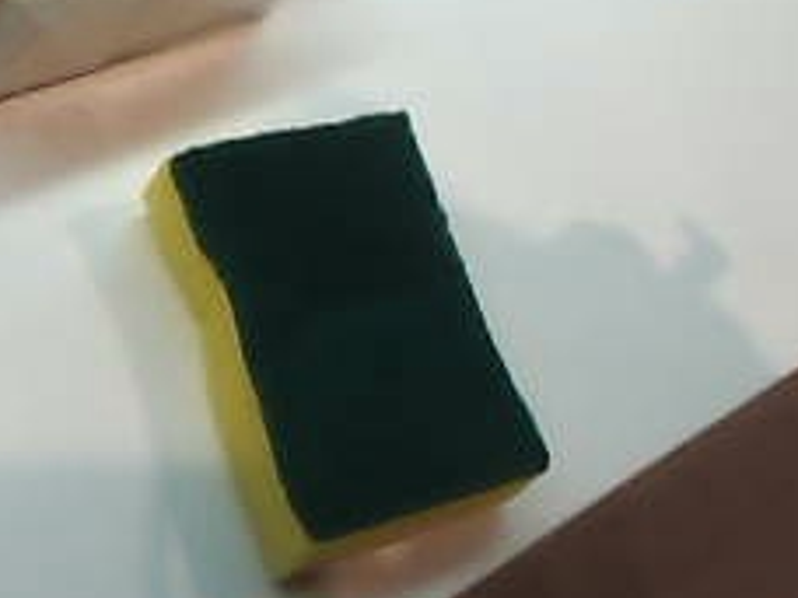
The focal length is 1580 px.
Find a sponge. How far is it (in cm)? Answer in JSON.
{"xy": [379, 424], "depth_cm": 37.7}
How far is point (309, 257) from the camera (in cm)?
39.2
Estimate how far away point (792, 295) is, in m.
0.49
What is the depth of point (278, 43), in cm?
44.9
